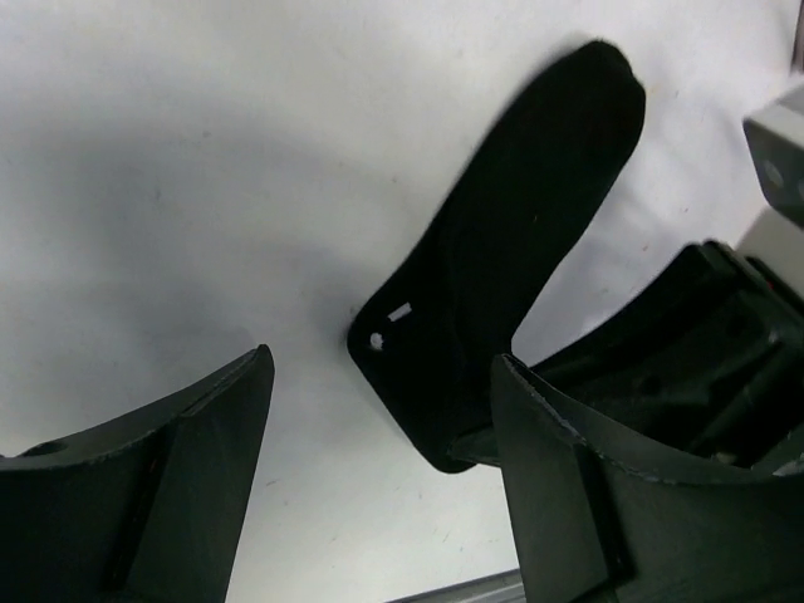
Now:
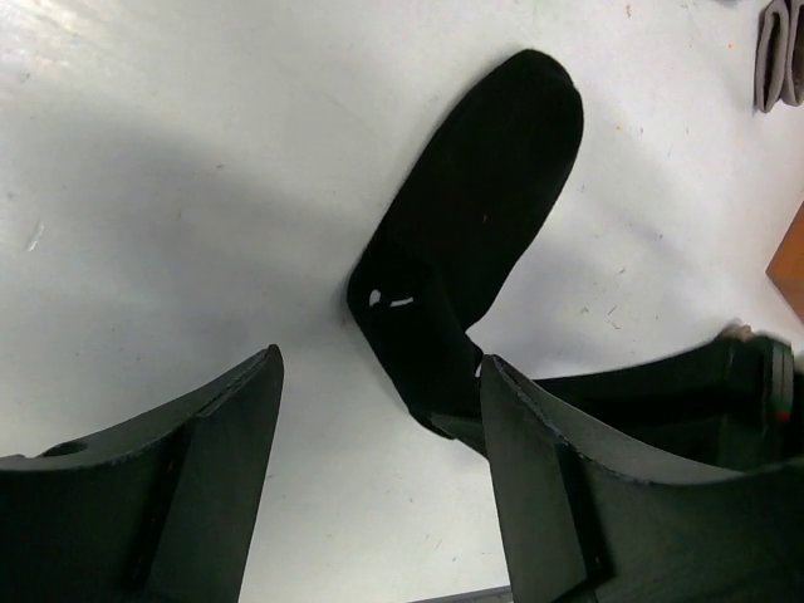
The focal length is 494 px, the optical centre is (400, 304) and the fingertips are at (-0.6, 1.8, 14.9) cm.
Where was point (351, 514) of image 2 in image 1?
[355, 513]
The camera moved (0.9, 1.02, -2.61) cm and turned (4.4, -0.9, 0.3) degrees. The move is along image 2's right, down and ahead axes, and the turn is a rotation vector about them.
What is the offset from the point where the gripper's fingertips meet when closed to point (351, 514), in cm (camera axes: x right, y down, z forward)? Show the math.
In image 1: (355, 513)
Lens distortion: small
With the camera's turn undone = (355, 513) rotated by (-4.4, 0.9, -0.3) degrees = (363, 559)
Parallax in y = 559 − 514 = 45 px
Pixels from centre = 559 − 304 = 255 px
Depth = (focal length × move down − pixels from centre × move ahead) ÷ parallax = (494 × 1.02 − 255 × (-2.61)) ÷ 45 = (503.88 − (-665.55)) ÷ 45 = 1169.43 ÷ 45 = 26.0 cm
Right of the camera = (x − centre x) × depth ÷ focal length = (351 − 400) × 26.0 ÷ 494 = -2.6 cm
Down from the camera = (y − centre y) × depth ÷ focal length = (514 − 304) × 26.0 ÷ 494 = 11.1 cm
From the fingertips = (right, down, depth) − fingertips = (-2.6, 11.1, 26.0) − (-0.6, 1.8, 14.9) = (-2.0, 9.3, 11.1) cm
If I closed now, would that point be between the fingertips? no
